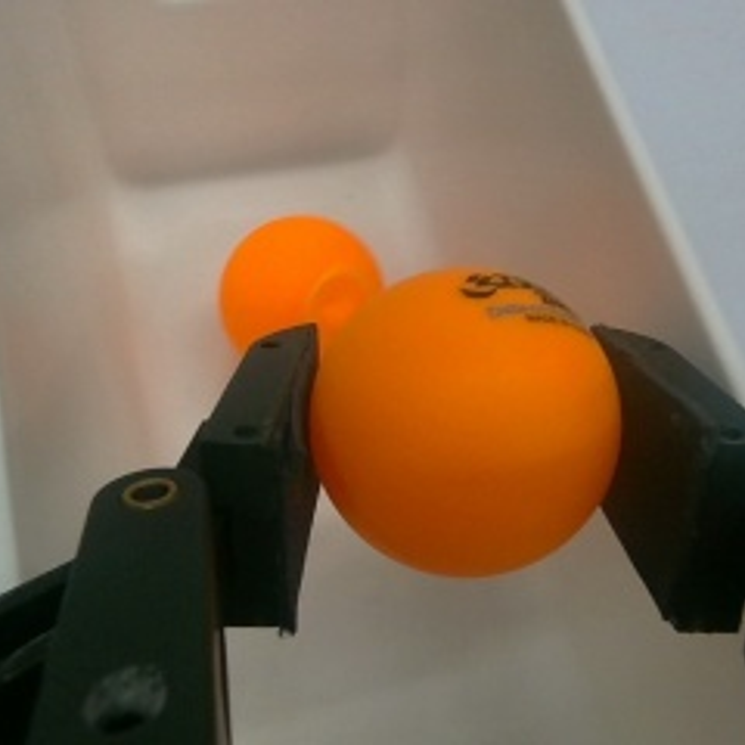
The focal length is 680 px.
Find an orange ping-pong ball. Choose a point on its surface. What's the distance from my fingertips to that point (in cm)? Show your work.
Where the fingertips would meet: at (445, 384), depth ≈ 11.2 cm
Orange ping-pong ball: at (464, 420), depth ≈ 7.8 cm
Forward = object depth - fingertip depth = 7.8 - 11.2 = -3.4 cm
Right of the fingertips ≈ -0.1 cm
Down from the fingertips ≈ 0.4 cm
Straight-line distance = sqrt(forward^2 + right^2 + down^2) = sqrt((-3.4)^2 + (-0.1)^2 + 0.4^2) = 3.4 cm
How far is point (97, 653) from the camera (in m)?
0.05
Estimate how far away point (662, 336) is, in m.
0.09
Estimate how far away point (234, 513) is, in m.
0.08
